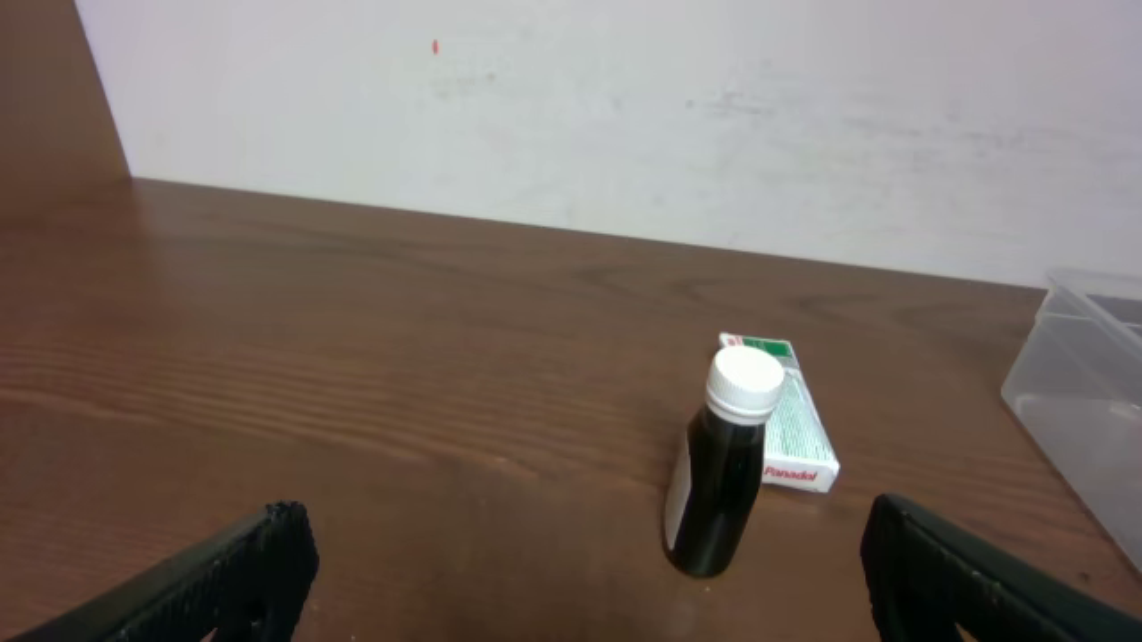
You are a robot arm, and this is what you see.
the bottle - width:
3.5 cm
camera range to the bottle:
24.9 cm
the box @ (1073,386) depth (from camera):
36.6 cm
